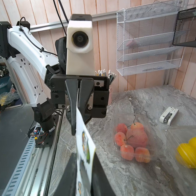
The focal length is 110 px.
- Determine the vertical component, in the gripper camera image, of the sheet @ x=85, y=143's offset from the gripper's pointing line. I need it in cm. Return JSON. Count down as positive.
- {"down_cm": -3.0}
